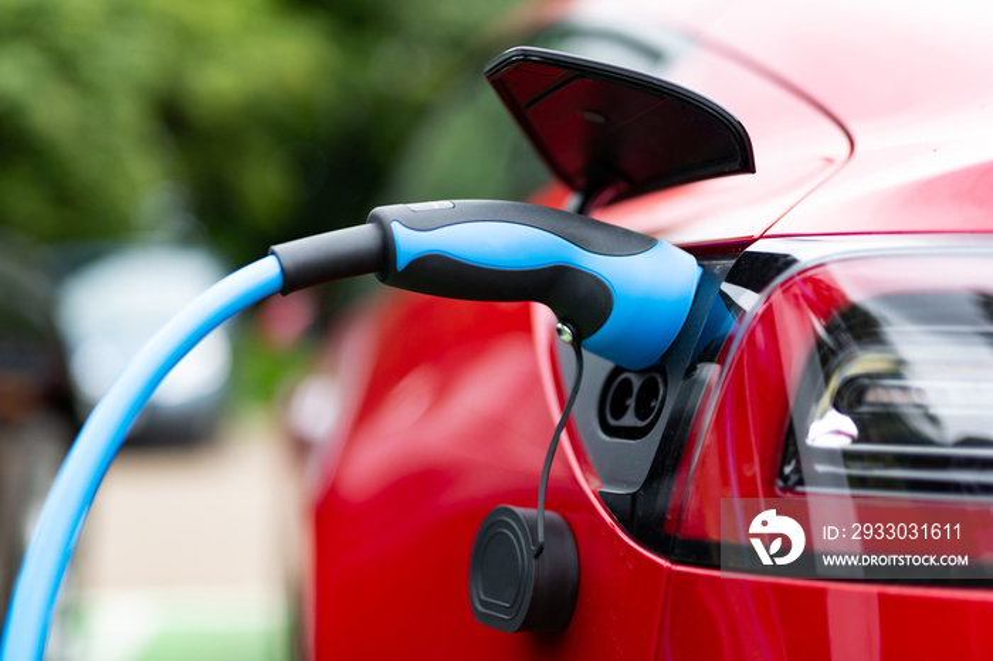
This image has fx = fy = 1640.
* **the charging port near (631, 403) to the blue plug housing near (545, 268) dist:** 3.7 in
* **the black rubber cover near (524, 573)–the spot at (856, 494) distance:** 7.1 in
* **the black rubber cover near (524, 573) camera range:** 33.3 in
* **distance the spot at (890, 427) to the spot at (539, 244):** 7.8 in
* **depth of the charging port near (631, 403):** 34.7 in
* **distance camera to the blue plug housing near (545, 268):** 33.2 in
